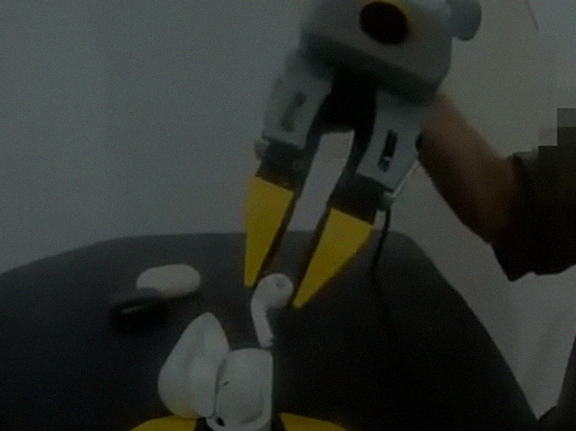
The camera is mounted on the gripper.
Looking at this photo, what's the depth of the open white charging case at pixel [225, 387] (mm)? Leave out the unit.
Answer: 98
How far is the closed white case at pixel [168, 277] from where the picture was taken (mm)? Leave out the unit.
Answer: 295
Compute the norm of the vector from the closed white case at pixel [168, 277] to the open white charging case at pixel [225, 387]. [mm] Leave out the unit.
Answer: 218
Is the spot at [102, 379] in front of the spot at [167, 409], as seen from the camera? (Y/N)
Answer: N
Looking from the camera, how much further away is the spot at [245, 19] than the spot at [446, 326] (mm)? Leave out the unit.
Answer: 443
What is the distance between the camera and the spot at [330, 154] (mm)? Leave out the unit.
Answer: 680
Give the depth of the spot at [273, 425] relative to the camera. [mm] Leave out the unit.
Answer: 94
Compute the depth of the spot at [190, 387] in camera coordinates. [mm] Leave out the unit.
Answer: 87
